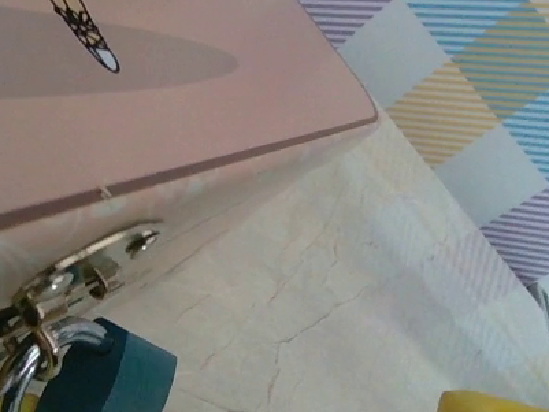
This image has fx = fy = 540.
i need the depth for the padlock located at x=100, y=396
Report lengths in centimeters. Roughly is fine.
Around 8cm
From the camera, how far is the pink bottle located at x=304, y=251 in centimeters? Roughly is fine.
Not in this picture
